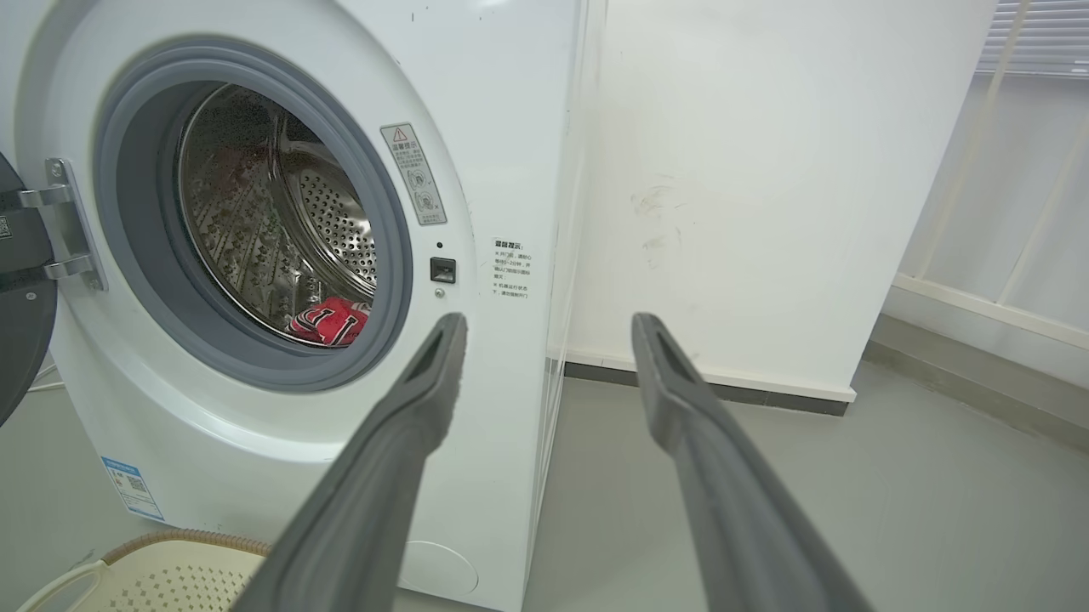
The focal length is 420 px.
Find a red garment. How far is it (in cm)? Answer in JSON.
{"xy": [330, 321], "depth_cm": 52.1}
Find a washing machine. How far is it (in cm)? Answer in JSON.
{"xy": [293, 175], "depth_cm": 76.4}
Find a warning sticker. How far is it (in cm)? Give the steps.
Pixel: (398, 134)
Opposite edges: (395, 125), (436, 223)
Apparent span = √((436 - 395)² + (223 - 125)²) = 106 px
True span ≈ 8.1 cm
Depth = focal length × true span / apparent span = 420 × 8.1 / 106 = 32.1 cm
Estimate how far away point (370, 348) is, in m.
0.415
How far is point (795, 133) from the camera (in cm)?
79.6
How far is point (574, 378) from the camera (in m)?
1.067
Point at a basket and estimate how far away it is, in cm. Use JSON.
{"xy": [179, 570], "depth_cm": 47.1}
